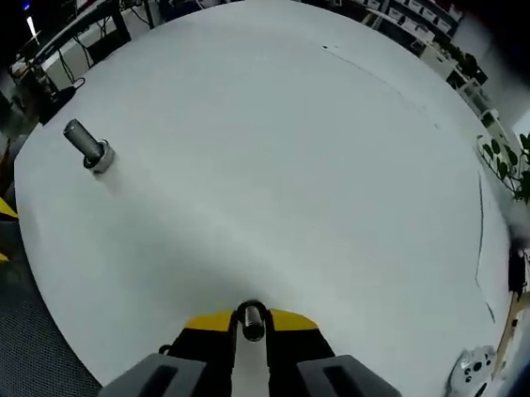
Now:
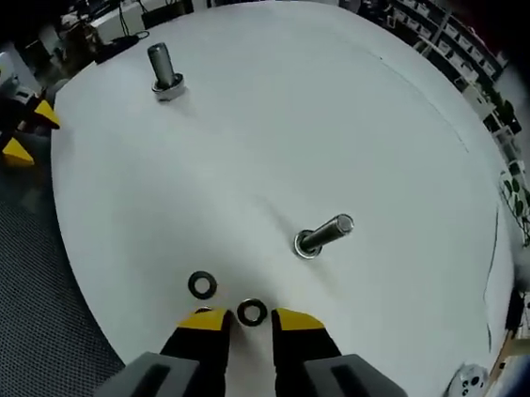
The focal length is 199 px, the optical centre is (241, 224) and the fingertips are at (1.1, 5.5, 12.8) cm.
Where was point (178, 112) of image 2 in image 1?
[111, 186]
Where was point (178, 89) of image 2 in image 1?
[106, 159]
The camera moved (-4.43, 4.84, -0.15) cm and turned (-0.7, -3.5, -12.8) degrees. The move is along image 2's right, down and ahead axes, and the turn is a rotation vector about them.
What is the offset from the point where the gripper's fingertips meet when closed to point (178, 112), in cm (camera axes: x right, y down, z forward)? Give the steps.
Match in image 1: (111, 186)
Lens distortion: too large to triangulate
Depth by eye ≈ 17.0 cm
Right of the camera ≈ -6.4 cm
Down from the camera ≈ -11.4 cm
From the fingertips = (right, down, depth) - fingertips = (-6.4, -11.4, 17.0) - (1.1, 5.5, 12.8) = (-7.5, -16.9, 4.2) cm
Would closing now pinch that exact spot? no
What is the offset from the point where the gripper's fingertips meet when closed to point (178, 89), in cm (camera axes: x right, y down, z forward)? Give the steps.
Match in image 1: (106, 159)
Lens distortion: too large to triangulate
Depth by eye ≈ 16.7 cm
Right of the camera ≈ -6.7 cm
Down from the camera ≈ -14.3 cm
From the fingertips = (right, down, depth) - fingertips = (-6.7, -14.3, 16.7) - (1.1, 5.5, 12.8) = (-7.8, -19.8, 3.9) cm
Would closing now pinch that exact spot? no
